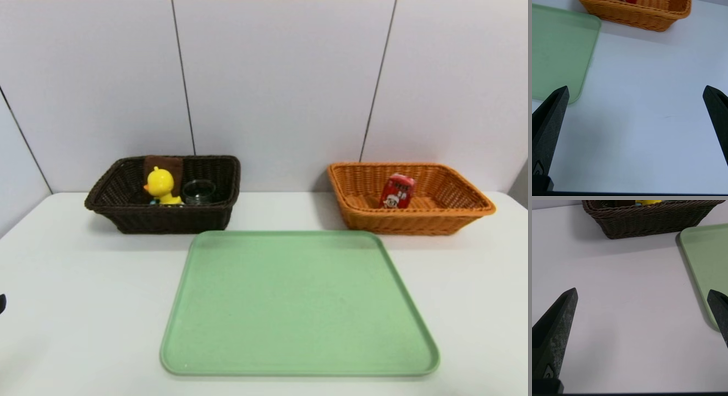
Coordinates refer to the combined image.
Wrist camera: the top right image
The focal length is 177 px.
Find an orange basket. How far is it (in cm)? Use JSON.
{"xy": [635, 13], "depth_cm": 42.5}
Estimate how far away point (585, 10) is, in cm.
49.8
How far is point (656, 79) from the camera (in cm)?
43.0
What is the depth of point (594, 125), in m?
0.374
